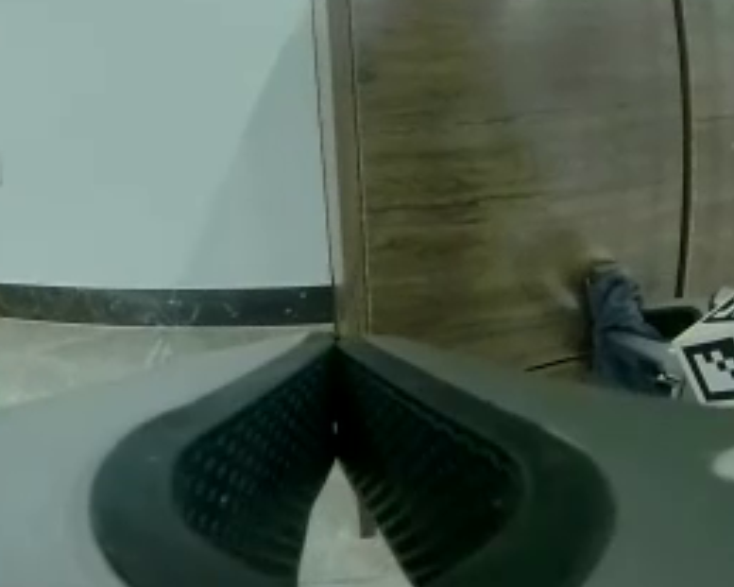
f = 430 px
Estimate the camera's range to the point at (1,228). Reply in plain English.
The camera is separated from the point at (1,228) by 791 millimeters.

How far away from the viewer does the point at (313,86) sit? Reply in plain English.
The range from the camera to the point at (313,86) is 777 millimeters.

The point at (403,222): less than 490 millimeters from camera? True or false?
True

Give me the range from the camera to the point at (171,32). Reply in plain English.
The z-distance from the camera to the point at (171,32) is 684 millimeters.

Need the farther of the point at (415,290) and the point at (32,287) from the camera. Reply in plain English.
Of the point at (415,290) and the point at (32,287), the one farther from the camera is the point at (32,287).

Compute the depth of the point at (466,18) in camera coordinates. Reply in plain English.
From where the picture was taken, the point at (466,18) is about 307 millimeters away.

